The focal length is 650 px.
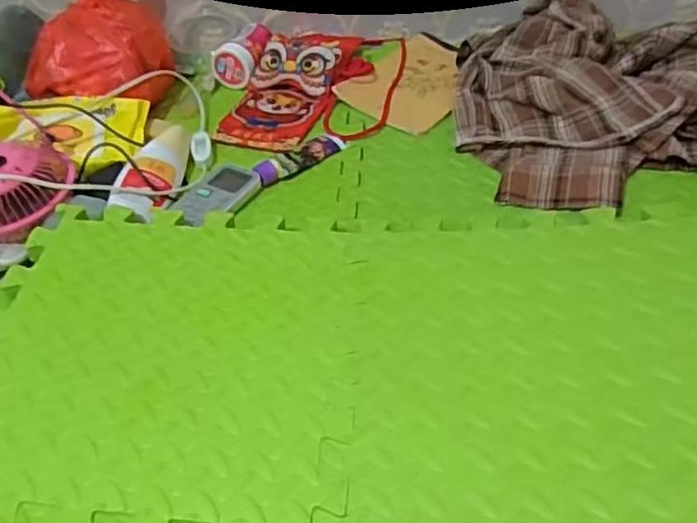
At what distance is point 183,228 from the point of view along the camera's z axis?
589 mm

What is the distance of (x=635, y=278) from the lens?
1.635 feet

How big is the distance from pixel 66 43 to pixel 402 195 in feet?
1.468

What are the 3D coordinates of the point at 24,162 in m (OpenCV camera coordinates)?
(-0.320, -0.098, 0.632)

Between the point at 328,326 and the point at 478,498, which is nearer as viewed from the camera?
the point at 478,498

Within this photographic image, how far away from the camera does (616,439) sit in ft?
1.349

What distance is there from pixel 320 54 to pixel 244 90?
0.356 feet

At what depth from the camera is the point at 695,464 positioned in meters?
0.390

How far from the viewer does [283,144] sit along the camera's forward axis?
724 millimetres

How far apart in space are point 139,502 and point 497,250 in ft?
1.076

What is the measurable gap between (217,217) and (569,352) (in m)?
0.325

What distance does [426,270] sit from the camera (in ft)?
1.737

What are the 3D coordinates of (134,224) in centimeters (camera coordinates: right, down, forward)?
(-19.6, -3.4, 59.1)

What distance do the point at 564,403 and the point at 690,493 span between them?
3.41 inches

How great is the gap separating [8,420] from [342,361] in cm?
23.5

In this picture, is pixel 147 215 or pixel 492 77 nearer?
pixel 147 215

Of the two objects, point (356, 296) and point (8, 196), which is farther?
point (8, 196)

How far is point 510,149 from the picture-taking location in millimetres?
687

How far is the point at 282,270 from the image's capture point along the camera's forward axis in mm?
544

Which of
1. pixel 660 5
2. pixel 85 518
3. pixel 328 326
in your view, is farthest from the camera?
pixel 660 5

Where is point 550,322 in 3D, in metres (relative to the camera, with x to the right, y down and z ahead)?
(0.147, 0.045, 0.484)

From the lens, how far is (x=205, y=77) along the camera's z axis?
2.769 feet

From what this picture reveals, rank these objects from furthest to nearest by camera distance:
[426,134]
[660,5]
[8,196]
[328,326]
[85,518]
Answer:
[660,5] → [426,134] → [8,196] → [328,326] → [85,518]
